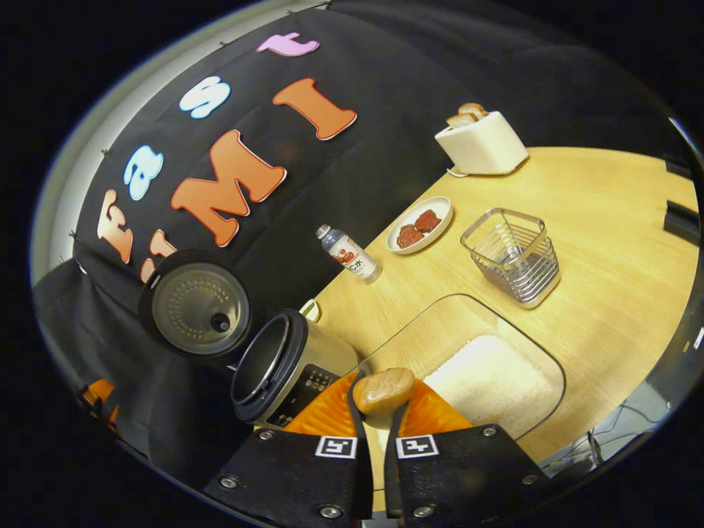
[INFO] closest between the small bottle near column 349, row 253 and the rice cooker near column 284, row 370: The rice cooker
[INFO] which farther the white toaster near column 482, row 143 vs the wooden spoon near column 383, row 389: The white toaster
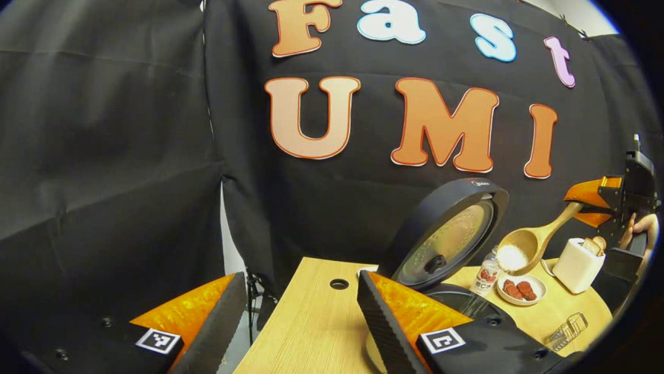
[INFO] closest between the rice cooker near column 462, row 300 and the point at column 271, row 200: The rice cooker near column 462, row 300
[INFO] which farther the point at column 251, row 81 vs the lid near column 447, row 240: The point at column 251, row 81
